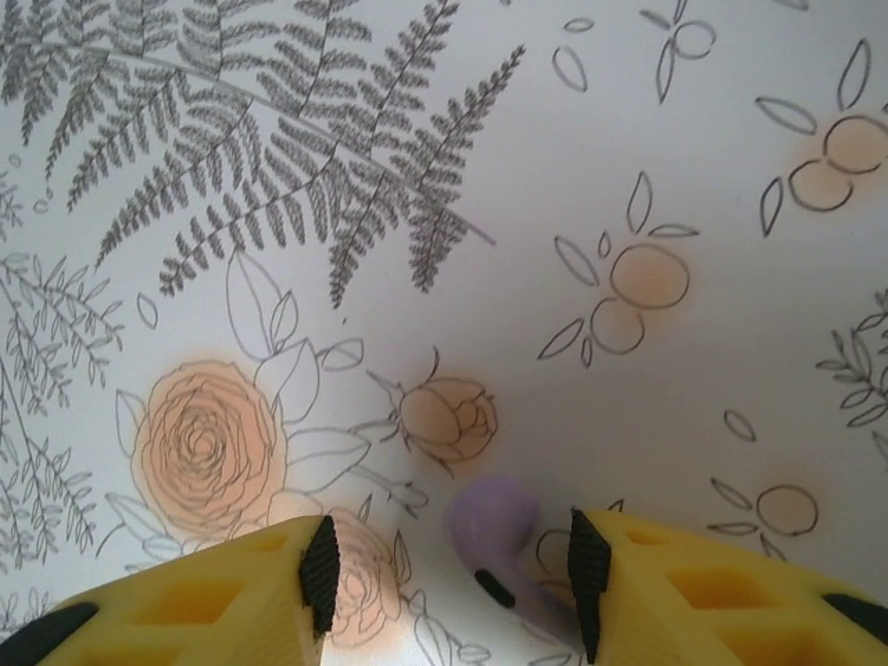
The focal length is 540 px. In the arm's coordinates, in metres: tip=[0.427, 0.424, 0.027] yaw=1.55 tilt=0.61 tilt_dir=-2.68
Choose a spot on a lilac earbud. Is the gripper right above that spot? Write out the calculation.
Lilac earbud: pixel (489, 527)
Where the gripper would land: (466, 528)
Error right in the picture ≈ 0.004 m
Error up in the picture ≈ 0.000 m
Picture right, in the arm's axes = (cos(yaw), sin(yaw)) = (cos(1.55), sin(1.55)) = (0.021, 1.000)
Picture up, in the arm's axes = (-sin(yaw), cos(yaw)) = (-1.000, 0.021)
Move = error right * picture right + error up * picture up = 0.004 * (0.021, 1.000) + 0.000 * (-1.000, 0.021) = (0.000, 0.004) m
New position = tip + move = (0.427, 0.424) + (0.000, 0.004) = (0.427, 0.428) m
Distance to move = sqrt(0.000^2 + 0.004^2) = 0.004 m
Lined up (within 0.02 m)? 0.004 < 0.02, so yes
